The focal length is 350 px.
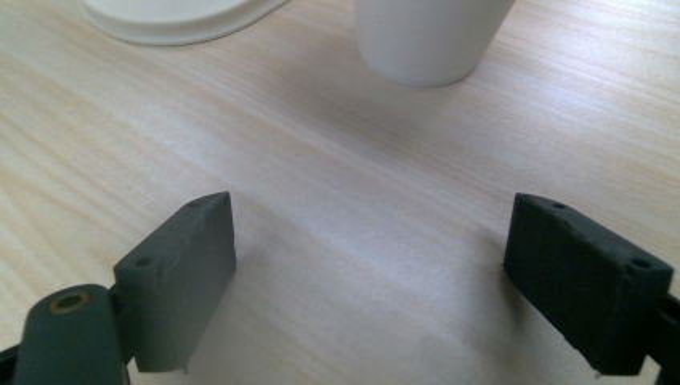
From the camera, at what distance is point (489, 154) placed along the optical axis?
0.12 m

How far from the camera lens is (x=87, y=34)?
15.2cm

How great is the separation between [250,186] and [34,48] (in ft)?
0.40

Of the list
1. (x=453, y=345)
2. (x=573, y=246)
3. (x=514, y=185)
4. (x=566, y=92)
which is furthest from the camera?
(x=566, y=92)

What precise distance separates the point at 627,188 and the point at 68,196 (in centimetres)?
18.4

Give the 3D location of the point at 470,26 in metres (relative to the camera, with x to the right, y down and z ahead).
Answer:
(0.044, -0.055, 0.114)

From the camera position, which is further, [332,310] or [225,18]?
[225,18]

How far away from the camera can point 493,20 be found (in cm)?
11.7

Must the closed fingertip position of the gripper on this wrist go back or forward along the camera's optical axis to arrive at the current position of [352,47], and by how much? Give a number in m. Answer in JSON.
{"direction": "forward", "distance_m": 0.035}

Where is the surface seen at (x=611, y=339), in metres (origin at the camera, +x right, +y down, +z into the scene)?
(0.048, 0.026, 0.061)

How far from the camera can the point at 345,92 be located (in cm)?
13.5

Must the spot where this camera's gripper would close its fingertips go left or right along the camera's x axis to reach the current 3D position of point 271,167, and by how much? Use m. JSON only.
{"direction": "left", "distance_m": 0.032}

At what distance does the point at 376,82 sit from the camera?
137 millimetres

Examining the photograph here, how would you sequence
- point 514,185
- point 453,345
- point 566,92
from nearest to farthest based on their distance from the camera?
point 453,345 < point 514,185 < point 566,92

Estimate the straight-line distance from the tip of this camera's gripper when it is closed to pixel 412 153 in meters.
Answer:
0.03

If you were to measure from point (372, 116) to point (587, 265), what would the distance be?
84mm

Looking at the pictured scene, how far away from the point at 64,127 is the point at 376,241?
121 millimetres

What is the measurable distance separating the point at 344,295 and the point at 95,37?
15.3 centimetres

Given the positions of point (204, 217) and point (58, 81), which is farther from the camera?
point (58, 81)

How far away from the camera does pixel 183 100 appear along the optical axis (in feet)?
0.44

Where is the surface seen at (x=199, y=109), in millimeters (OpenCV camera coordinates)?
(-52, -32, 131)

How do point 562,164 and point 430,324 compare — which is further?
point 562,164

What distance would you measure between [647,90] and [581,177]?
5.6 cm

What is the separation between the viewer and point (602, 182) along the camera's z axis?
0.379ft

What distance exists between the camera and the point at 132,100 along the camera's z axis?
0.439ft

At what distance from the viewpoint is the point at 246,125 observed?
0.13 m

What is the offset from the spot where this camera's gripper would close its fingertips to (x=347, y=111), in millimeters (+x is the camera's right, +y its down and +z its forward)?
(-6, -39, 18)
